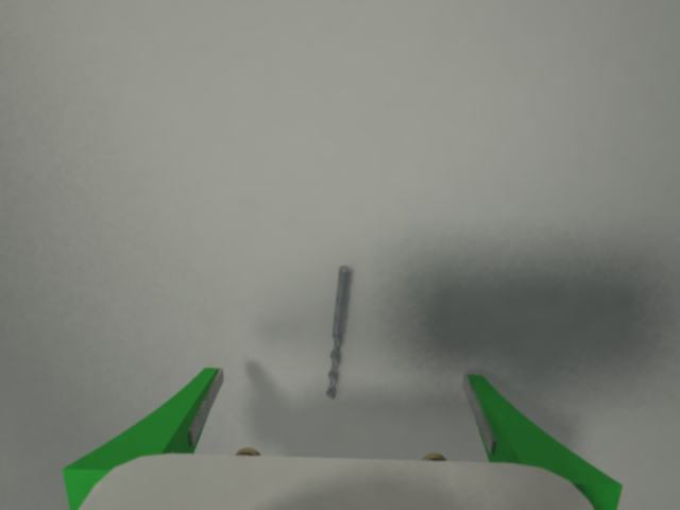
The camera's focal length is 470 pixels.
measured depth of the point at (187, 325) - 17.0 cm.
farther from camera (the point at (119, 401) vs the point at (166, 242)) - The point at (119, 401).
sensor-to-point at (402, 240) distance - 13.7 cm.
